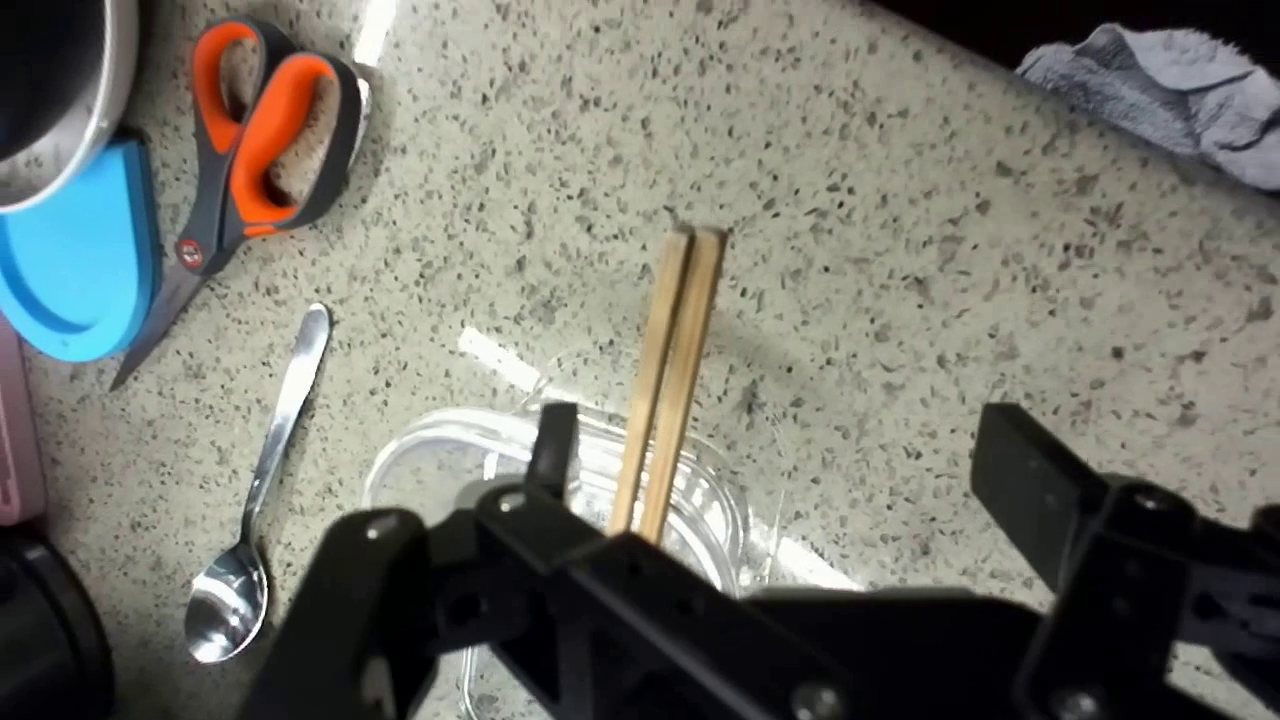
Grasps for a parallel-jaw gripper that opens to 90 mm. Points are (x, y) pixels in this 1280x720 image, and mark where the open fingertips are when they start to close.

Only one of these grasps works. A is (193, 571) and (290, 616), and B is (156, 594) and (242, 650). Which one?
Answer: A

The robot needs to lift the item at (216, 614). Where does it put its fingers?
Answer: [[183, 540], [307, 645]]

